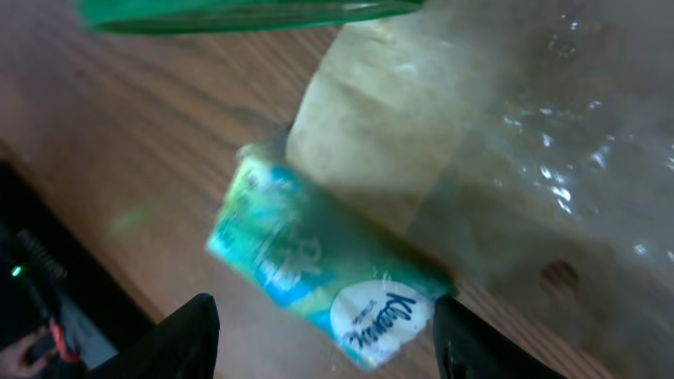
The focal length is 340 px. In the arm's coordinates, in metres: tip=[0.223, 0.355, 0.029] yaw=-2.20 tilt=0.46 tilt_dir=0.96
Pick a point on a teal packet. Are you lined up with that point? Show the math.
Teal packet: at (340, 273)
Spot straight below the gripper: (348, 290)
Offset right in the image: about -0.005 m
Offset up in the image: about 0.003 m
Image right, in the arm's axes = (cos(yaw), sin(yaw)) = (cos(-2.20), sin(-2.20)) = (-0.589, -0.808)
Image up, in the arm's axes = (-sin(yaw), cos(yaw)) = (0.808, -0.589)
Move = offset right * image right + offset up * image up = -0.005 * (-0.589, -0.808) + 0.003 * (0.808, -0.589) = (0.005, 0.002) m
Target = tip + move = (0.223, 0.355) + (0.005, 0.002) = (0.228, 0.357) m
Length of the move = sqrt(0.005^2 + 0.002^2) = 0.005 m
Lined up (within 0.02 m)? 0.005 < 0.02, so yes
